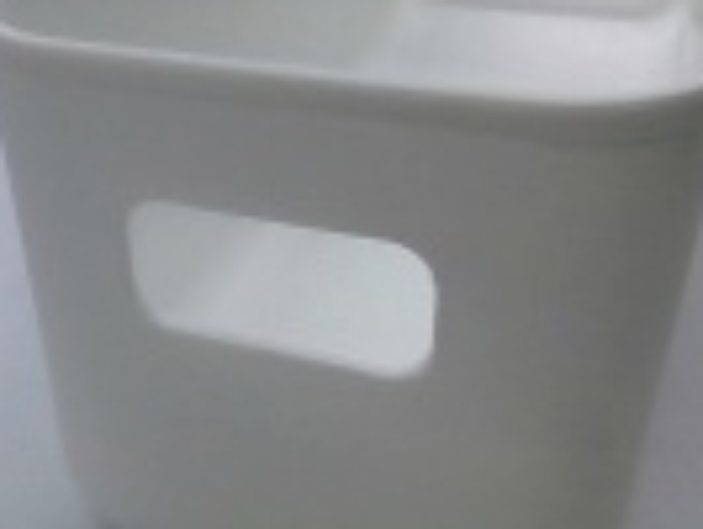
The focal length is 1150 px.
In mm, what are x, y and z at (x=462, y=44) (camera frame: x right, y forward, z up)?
(34, 381, 70)

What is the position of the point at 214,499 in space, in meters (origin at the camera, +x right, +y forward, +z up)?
(-0.022, 0.183, -0.037)

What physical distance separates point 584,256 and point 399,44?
24.7 centimetres

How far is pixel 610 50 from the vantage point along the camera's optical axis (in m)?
0.379

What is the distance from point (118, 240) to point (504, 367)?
0.052 m

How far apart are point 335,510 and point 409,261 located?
4.22 inches

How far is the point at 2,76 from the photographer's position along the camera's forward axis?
0.477ft

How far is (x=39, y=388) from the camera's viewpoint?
0.231 metres

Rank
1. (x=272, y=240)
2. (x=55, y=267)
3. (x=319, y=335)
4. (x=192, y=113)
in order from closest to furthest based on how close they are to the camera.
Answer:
(x=192, y=113), (x=55, y=267), (x=319, y=335), (x=272, y=240)

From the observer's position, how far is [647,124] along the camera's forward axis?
0.129m

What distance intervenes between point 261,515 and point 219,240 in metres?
0.106

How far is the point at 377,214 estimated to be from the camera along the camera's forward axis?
0.140 meters

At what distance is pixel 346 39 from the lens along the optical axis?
35.2 centimetres

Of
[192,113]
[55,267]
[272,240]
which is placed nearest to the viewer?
[192,113]

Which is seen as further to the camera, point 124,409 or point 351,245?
point 351,245

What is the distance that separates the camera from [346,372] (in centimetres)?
15.7

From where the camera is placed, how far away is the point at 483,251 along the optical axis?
0.458 feet

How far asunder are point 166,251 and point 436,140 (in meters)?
0.141

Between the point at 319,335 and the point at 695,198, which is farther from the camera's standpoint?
the point at 319,335

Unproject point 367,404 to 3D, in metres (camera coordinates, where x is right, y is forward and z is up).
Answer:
(0.001, 0.160, -0.019)

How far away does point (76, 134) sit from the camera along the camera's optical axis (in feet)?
0.477

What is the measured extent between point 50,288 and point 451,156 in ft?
0.216
